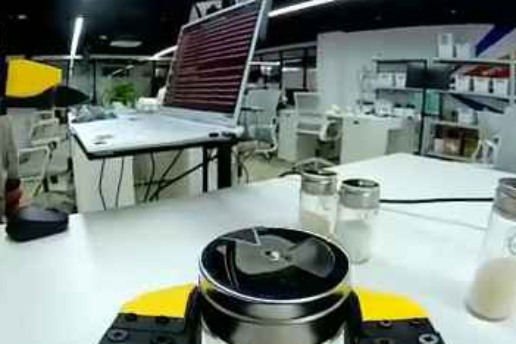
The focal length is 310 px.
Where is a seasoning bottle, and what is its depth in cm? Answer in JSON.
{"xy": [357, 203], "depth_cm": 31.4}
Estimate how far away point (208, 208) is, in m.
0.484
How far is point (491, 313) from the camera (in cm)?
19.6
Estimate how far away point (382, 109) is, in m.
4.802
